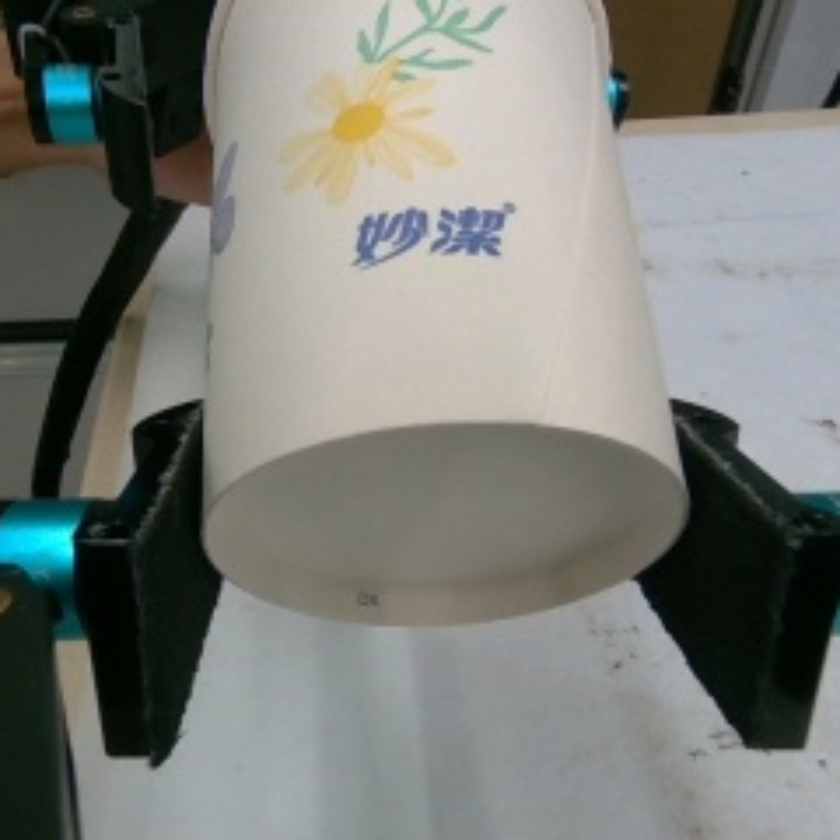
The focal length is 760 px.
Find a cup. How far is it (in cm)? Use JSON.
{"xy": [428, 330], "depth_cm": 6.3}
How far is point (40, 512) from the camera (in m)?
0.075
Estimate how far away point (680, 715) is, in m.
0.192
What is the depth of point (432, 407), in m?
0.061
